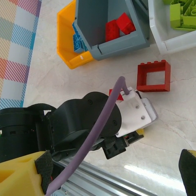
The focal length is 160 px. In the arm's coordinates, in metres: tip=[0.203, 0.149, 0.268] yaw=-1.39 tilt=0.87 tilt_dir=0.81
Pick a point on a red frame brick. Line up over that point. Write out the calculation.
Red frame brick: at (153, 76)
Going straight down, the gripper lands at: (193, 139)
Gap right in the image ≈ -0.069 m
Gap up in the image ≈ 0.139 m
Image right, in the arm's axes = (cos(yaw), sin(yaw)) = (cos(-1.39), sin(-1.39)) = (0.180, -0.984)
Image up, in the arm's axes = (-sin(yaw), cos(yaw)) = (0.984, 0.180)
Move = gap right * image right + gap up * image up = -0.069 * (0.180, -0.984) + 0.139 * (0.984, 0.180) = (0.124, 0.093) m
Goal = tip + move = (0.203, 0.149) + (0.124, 0.093) = (0.327, 0.242) m
Distance to move = sqrt(0.124^2 + 0.093^2) = 0.155 m
Lined up to begin with (within 0.02 m)? 0.155 >= 0.02, so no
